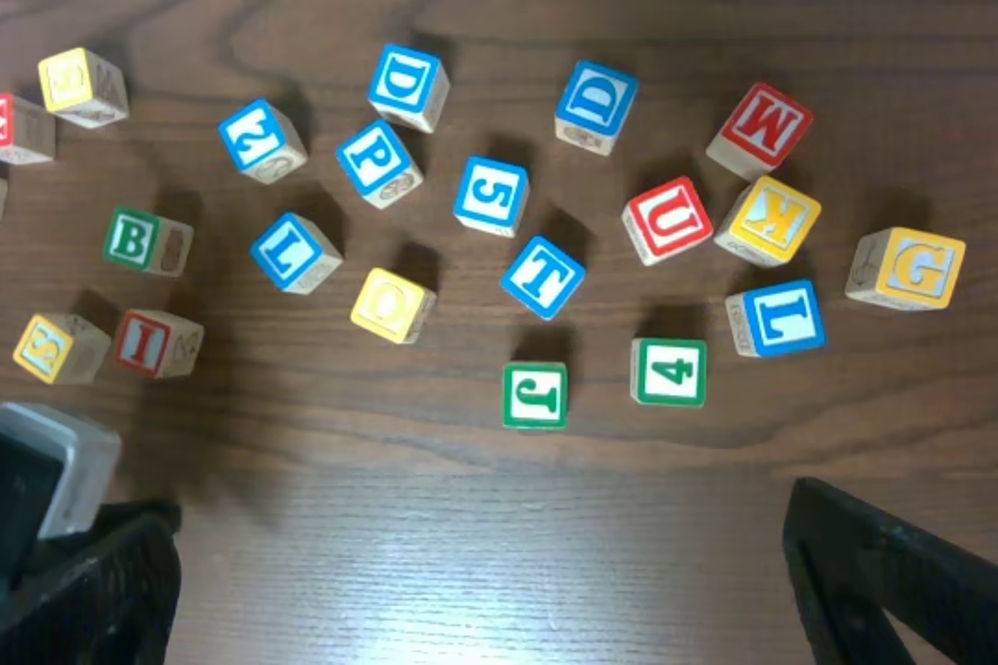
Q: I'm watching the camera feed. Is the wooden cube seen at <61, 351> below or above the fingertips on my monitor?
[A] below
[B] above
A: B
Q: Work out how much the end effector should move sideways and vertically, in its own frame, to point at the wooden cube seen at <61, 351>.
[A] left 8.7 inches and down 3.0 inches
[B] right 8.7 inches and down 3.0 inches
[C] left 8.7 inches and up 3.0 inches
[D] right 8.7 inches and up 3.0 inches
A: A
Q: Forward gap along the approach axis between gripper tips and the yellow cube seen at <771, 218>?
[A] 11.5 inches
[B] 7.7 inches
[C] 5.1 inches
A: B
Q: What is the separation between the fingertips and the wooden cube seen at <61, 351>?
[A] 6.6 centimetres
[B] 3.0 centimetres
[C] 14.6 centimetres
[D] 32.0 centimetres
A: D
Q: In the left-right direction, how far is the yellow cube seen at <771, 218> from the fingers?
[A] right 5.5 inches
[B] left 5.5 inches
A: A
